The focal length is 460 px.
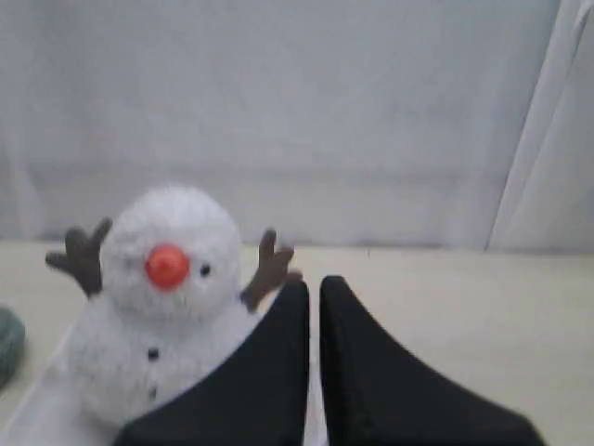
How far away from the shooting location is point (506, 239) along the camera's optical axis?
2.498 feet

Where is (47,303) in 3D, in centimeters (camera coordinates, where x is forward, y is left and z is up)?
(55.9, 30.1, -11.9)

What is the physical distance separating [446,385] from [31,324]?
55.9 cm

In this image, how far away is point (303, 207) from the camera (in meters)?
0.74

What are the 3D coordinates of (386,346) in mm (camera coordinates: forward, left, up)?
(81, -16, -25)

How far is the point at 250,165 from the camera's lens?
0.71m

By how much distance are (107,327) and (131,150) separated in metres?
0.42

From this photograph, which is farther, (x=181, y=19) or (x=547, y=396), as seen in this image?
(x=181, y=19)

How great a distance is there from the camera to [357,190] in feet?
2.41

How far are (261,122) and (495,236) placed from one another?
0.43 meters

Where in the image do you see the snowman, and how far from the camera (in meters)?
(167, 315), 0.326 meters

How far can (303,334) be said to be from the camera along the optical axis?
8.9cm

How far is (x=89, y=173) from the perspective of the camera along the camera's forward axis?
0.71m

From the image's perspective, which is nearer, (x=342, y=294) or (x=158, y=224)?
(x=342, y=294)

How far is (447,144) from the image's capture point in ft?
2.33

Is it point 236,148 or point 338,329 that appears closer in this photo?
point 338,329

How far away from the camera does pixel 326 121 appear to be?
691 mm

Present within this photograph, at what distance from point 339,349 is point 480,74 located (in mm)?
681
